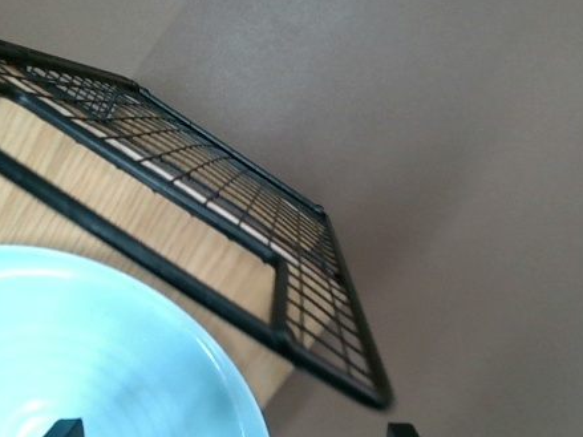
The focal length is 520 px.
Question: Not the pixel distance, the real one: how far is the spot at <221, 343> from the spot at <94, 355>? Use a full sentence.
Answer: The estimated distance from the spot at <94, 355> to the spot at <221, 343> is 4.8 centimetres.

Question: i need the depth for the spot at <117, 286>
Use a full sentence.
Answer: The spot at <117, 286> lies at roughly 18.3 centimetres from the camera.

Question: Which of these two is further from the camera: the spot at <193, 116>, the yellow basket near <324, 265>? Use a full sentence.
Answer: I can't answer that: there isn't a yellow basket in the photo.

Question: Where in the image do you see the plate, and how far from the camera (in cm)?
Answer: <45, 380>, 19.1 centimetres

